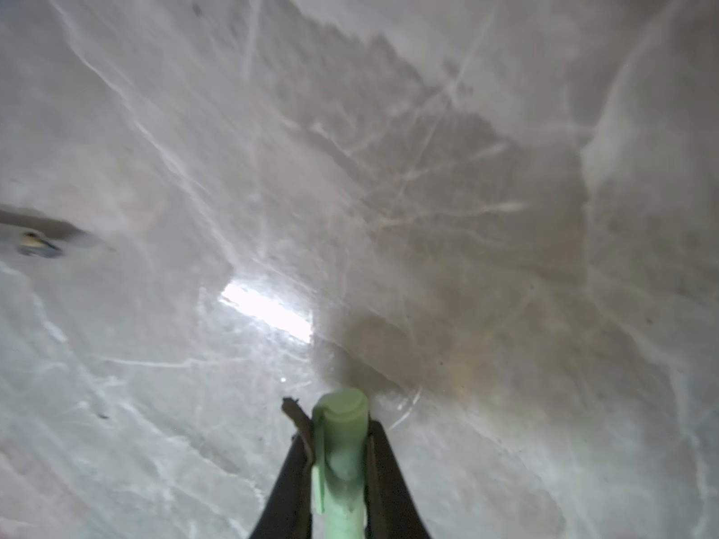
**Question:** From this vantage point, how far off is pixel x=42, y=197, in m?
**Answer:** 0.098m

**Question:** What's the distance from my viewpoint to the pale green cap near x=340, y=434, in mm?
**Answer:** 84mm

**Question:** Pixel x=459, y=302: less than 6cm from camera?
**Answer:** No

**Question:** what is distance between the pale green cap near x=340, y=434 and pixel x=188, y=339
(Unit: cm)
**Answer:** 6.7cm

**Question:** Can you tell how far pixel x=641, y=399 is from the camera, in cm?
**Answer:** 10.4cm

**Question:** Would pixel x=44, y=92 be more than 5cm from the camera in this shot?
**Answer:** Yes

